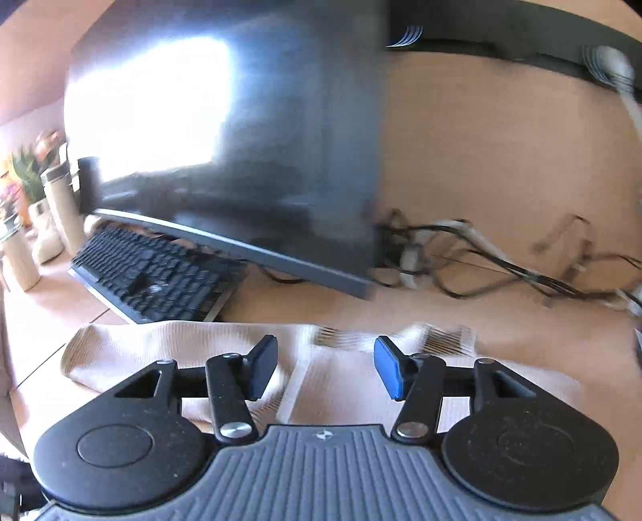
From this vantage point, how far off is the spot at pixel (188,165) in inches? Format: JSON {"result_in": 10.5}
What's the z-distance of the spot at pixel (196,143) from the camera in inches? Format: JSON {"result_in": 9.7}
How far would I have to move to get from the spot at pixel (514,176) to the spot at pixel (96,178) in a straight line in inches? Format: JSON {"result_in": 25.7}
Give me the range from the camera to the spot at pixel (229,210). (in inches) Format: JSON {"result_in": 10.5}
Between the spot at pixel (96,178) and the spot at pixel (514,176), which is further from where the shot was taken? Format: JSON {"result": "spot at pixel (96,178)"}
